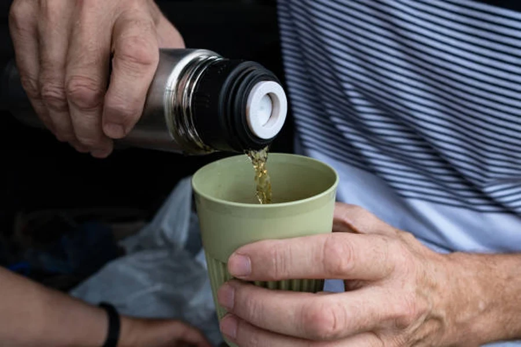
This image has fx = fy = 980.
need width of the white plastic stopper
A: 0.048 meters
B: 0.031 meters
B: 0.031 meters
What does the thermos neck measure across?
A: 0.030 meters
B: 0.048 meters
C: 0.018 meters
B: 0.048 meters
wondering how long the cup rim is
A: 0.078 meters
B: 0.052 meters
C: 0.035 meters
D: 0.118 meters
A: 0.078 meters
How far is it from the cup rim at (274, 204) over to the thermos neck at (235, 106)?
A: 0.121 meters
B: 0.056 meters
B: 0.056 meters
